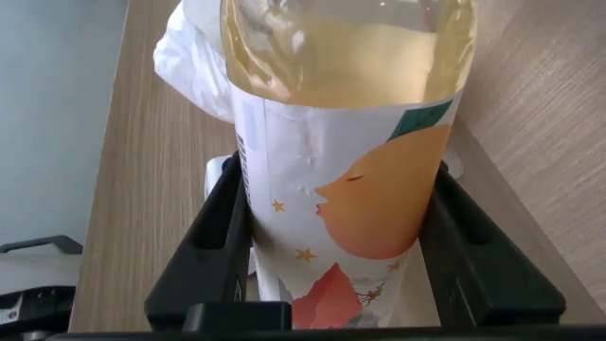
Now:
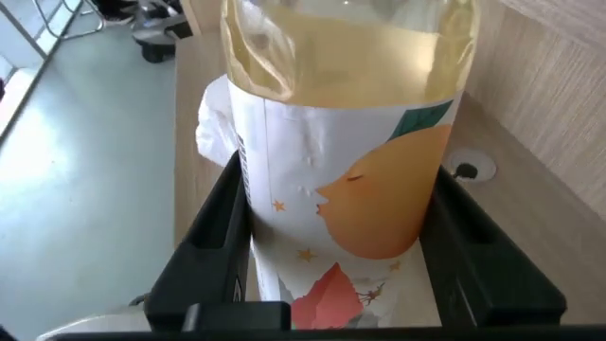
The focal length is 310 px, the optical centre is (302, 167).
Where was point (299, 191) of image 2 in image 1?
moved
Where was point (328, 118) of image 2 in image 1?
moved
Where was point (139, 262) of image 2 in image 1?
[19, 204]
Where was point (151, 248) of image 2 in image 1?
[39, 190]
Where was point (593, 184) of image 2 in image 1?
[547, 199]
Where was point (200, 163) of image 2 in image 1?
[152, 83]
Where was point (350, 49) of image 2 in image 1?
moved
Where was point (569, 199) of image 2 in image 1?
[521, 210]
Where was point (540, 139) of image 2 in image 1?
[508, 151]
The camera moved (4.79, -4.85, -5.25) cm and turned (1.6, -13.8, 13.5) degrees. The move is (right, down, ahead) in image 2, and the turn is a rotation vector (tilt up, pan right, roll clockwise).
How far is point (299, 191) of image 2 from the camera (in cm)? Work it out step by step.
In image 1: it moved, so can't triangulate
Depth ~ 8.3 cm
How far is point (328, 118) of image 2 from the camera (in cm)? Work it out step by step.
In image 1: it moved, so can't triangulate
Depth ~ 7.0 cm
